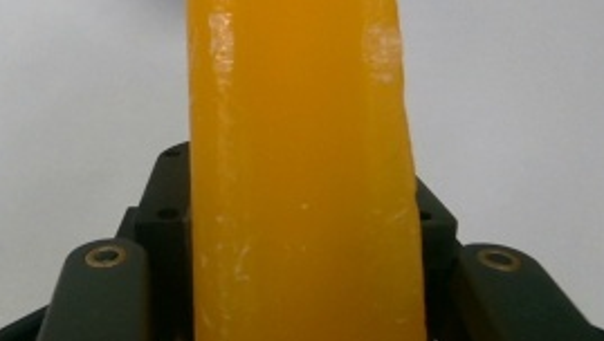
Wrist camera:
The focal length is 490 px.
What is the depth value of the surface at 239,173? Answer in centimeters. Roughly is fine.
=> 7
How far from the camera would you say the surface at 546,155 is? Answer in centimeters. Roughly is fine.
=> 25
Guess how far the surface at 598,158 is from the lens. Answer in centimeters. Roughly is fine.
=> 25
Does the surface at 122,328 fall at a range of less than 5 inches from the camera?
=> yes
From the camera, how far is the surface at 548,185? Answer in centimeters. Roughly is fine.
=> 24
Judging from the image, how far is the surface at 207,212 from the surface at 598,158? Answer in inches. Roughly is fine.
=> 9
